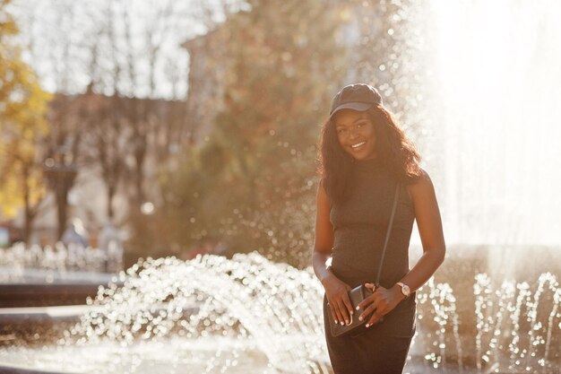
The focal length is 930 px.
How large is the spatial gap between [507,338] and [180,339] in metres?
3.10

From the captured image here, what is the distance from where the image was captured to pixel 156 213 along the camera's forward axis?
85.2 ft

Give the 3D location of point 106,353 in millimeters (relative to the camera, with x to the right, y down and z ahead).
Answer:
(-1367, 1307, 7312)

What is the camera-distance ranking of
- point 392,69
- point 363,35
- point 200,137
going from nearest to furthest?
1. point 392,69
2. point 363,35
3. point 200,137

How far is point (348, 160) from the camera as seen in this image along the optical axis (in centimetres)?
332

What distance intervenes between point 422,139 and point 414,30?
284 cm

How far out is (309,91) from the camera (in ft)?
74.8

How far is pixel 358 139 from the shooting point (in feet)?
10.7

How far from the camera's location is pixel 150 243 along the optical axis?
26.3 metres

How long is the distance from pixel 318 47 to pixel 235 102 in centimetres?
263

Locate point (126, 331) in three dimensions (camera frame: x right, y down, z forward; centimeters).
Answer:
(-138, 130, 840)

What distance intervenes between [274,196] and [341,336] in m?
17.0

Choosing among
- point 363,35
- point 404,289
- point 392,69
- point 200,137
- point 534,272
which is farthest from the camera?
point 200,137

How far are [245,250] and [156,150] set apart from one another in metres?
17.2

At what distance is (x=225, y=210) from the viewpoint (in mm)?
22766

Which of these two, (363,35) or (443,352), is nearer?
(443,352)

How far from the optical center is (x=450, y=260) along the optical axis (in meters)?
6.46

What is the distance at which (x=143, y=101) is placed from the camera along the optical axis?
34938 mm

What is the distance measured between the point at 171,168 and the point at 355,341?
26.1 metres

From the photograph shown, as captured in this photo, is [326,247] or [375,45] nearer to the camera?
[326,247]

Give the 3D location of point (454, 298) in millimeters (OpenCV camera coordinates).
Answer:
(1212, 773, 6484)

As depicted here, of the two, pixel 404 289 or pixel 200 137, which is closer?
pixel 404 289

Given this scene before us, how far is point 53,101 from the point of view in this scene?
37.0 meters
